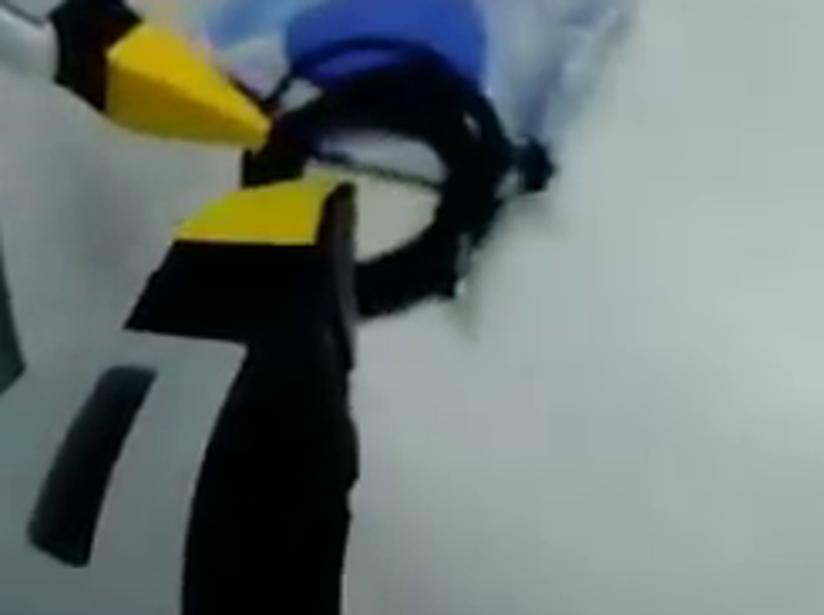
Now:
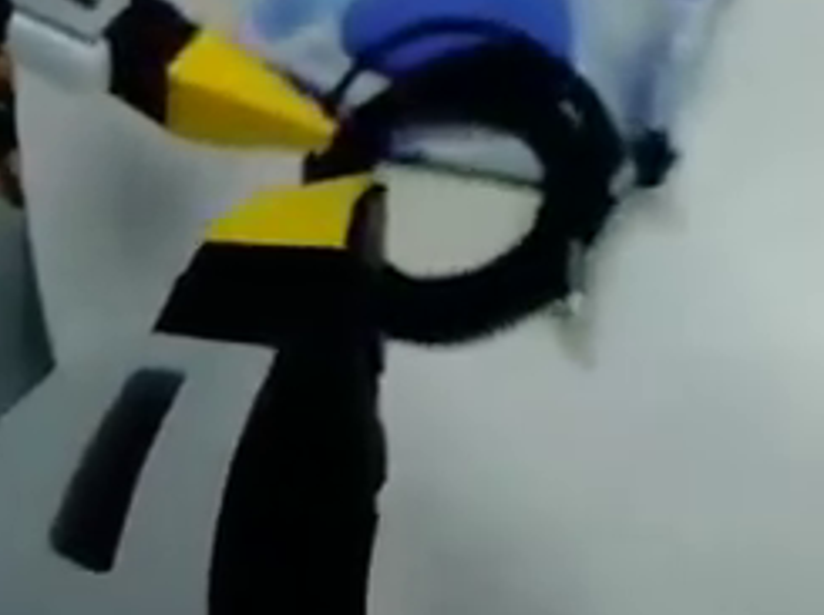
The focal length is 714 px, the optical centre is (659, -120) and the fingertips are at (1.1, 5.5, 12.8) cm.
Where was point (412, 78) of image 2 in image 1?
[339, 89]
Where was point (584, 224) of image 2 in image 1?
[473, 223]
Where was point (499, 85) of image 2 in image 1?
[410, 98]
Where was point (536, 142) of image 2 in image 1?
[439, 149]
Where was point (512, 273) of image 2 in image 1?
[407, 264]
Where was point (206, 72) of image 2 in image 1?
[153, 64]
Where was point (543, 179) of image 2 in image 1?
[443, 182]
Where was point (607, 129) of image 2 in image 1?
[499, 141]
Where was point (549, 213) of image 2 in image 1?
[445, 212]
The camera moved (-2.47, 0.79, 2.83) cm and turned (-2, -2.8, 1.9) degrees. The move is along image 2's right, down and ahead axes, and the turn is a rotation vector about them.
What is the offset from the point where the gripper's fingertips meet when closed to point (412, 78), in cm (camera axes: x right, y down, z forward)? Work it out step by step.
Same point in image 1: (339, 89)
Lens distortion: too large to triangulate
Estimated depth ≈ 24.2 cm
Right of the camera ≈ -9.0 cm
Down from the camera ≈ 7.2 cm
From the fingertips = (right, down, depth) - fingertips = (-9.0, 7.2, 24.2) - (1.1, 5.5, 12.8) = (-10.1, 1.7, 11.4) cm
Between the fingers? no
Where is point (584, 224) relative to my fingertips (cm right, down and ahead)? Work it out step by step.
Same point in image 1: (473, 223)
Lens distortion: too large to triangulate
Estimated depth ≈ 18.5 cm
Right of the camera ≈ -2.1 cm
Down from the camera ≈ 9.8 cm
From the fingertips = (right, down, depth) - fingertips = (-2.1, 9.8, 18.5) - (1.1, 5.5, 12.8) = (-3.2, 4.3, 5.7) cm
Between the fingers? no
